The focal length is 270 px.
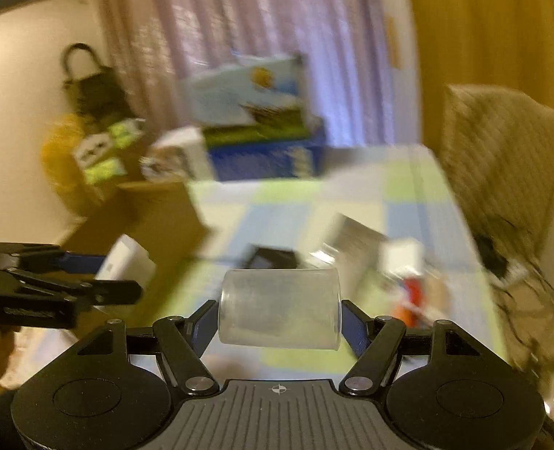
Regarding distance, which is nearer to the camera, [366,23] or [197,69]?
[366,23]

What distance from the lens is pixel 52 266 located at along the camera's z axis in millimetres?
189

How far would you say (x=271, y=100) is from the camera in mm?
544

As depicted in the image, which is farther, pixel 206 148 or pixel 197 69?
pixel 197 69

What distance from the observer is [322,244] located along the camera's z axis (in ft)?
1.50

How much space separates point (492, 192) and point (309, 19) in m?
1.25

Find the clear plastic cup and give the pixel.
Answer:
[280, 307]

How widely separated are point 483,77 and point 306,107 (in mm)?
507

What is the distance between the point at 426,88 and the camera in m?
0.57

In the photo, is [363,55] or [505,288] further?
[363,55]

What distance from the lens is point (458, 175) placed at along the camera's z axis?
2.011ft

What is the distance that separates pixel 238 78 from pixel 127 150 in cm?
98.5

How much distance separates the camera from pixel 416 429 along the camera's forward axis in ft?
0.12

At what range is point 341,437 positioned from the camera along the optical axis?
0.04m

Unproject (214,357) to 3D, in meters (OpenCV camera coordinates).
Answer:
(-0.084, 0.175, 0.325)

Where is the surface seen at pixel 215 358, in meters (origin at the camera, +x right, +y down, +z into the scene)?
(-0.083, 0.176, 0.324)

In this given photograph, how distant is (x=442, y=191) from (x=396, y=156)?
0.19m

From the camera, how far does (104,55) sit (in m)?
1.53
